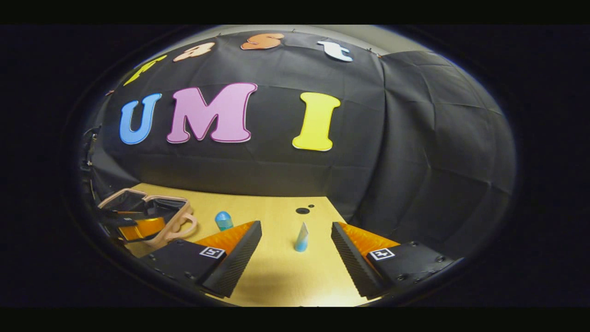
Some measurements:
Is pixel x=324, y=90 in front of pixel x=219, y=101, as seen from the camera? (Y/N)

N.

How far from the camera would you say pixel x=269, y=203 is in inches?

23.0 inches.

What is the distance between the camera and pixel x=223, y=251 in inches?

2.8 inches.

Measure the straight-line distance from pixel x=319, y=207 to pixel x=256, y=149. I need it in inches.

14.2 inches.

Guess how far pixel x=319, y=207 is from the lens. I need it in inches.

23.1 inches.

